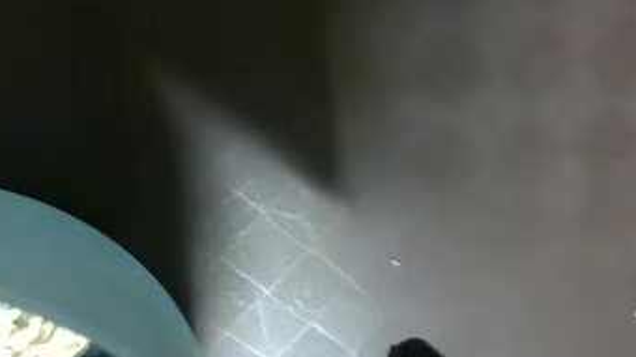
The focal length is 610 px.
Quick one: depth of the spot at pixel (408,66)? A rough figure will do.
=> 11 cm
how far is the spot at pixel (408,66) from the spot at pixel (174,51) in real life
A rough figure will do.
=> 4 cm
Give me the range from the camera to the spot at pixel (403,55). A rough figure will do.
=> 11 cm
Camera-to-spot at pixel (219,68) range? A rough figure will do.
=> 10 cm
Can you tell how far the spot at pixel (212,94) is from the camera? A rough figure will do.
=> 11 cm
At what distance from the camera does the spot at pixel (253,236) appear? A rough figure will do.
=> 12 cm
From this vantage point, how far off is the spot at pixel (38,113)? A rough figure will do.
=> 10 cm
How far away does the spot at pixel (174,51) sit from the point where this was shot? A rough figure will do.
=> 10 cm
